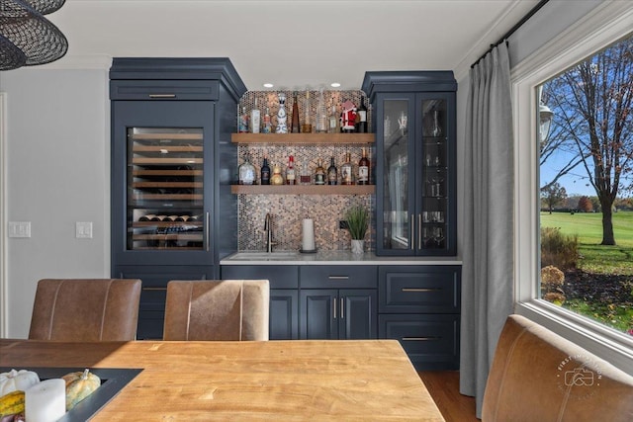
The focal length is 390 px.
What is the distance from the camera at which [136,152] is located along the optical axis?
9.91 feet

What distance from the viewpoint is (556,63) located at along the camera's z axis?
2.04 meters

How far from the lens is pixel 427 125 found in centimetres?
327

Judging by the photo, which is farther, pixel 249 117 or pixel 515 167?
pixel 249 117

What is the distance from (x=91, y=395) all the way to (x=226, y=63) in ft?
8.16

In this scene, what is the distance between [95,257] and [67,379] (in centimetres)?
210

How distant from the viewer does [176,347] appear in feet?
4.73

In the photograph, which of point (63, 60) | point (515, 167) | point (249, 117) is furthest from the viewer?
point (249, 117)

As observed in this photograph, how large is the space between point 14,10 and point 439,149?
2.89 metres

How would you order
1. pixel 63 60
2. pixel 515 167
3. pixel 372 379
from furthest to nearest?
pixel 63 60 > pixel 515 167 > pixel 372 379

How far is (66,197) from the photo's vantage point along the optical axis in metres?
2.95

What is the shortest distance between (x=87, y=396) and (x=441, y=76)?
3.16 m

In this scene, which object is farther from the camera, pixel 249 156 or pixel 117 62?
pixel 249 156

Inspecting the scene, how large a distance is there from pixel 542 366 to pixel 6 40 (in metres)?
1.61

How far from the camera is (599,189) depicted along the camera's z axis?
1.81 meters

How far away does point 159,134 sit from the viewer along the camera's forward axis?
3031 millimetres

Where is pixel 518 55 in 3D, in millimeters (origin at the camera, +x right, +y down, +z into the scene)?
(1198, -920, 2305)

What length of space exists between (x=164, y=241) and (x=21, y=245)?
1066 mm

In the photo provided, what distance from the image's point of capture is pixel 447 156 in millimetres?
3246

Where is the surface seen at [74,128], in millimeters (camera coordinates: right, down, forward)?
(-1837, -623, 2955)

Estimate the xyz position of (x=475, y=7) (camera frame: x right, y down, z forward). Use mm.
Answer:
(892, -1146, 2188)

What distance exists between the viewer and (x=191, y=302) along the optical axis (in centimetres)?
171

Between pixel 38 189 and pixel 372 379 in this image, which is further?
pixel 38 189
